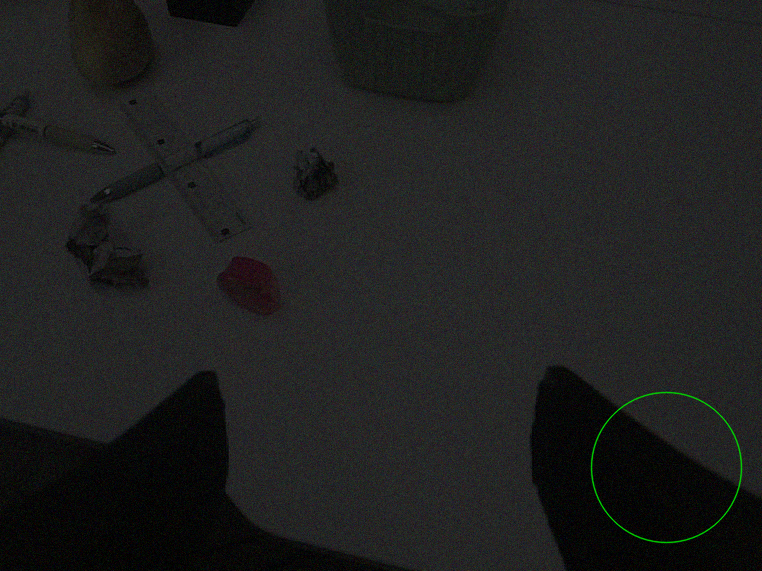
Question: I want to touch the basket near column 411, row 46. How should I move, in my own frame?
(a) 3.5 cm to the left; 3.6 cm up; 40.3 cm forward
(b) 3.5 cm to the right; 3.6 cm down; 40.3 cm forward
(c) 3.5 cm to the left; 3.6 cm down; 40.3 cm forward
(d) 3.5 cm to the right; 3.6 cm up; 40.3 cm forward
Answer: d

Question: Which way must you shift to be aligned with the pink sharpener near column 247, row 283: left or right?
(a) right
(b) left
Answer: b

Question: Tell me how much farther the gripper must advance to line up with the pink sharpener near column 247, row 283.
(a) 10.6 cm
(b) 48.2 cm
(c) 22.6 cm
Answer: c

